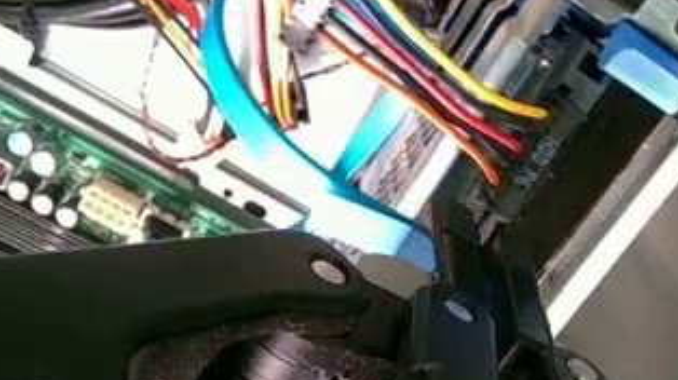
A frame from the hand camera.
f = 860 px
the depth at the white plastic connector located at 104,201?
approximately 11.8 inches
